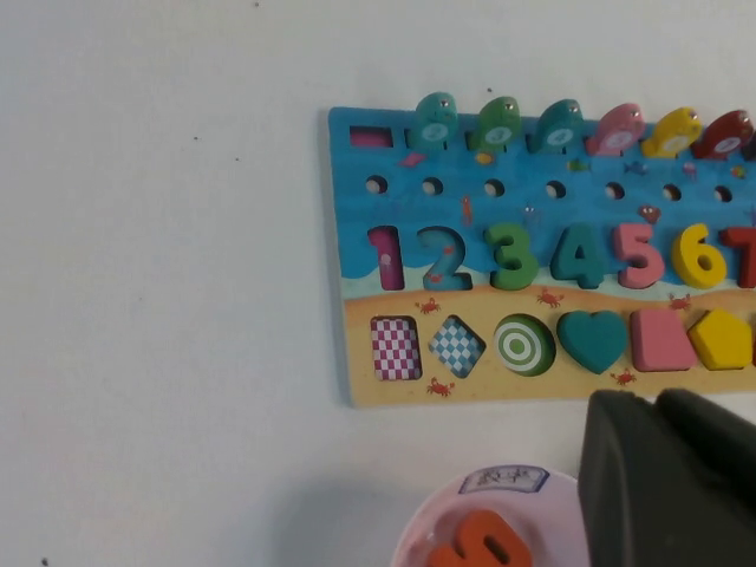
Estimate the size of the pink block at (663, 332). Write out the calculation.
Real size ≈ 3.5 cm
Opposite edges: (663, 310), (665, 370)
Size in the image = √((665 − 663)² + (370 − 310)²) = 60 px
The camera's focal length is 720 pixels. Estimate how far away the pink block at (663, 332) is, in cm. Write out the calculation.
Depth = focal length × real size / size in the image = 720 × 3.5 / 60 = 42.0 cm
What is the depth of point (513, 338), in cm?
38.3
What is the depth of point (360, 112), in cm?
42.4
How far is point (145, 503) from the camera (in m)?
0.315
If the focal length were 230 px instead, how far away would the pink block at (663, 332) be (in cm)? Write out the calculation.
Depth = focal length × real size / size in the image = 230 × 3.5 / 60 = 13.4 cm
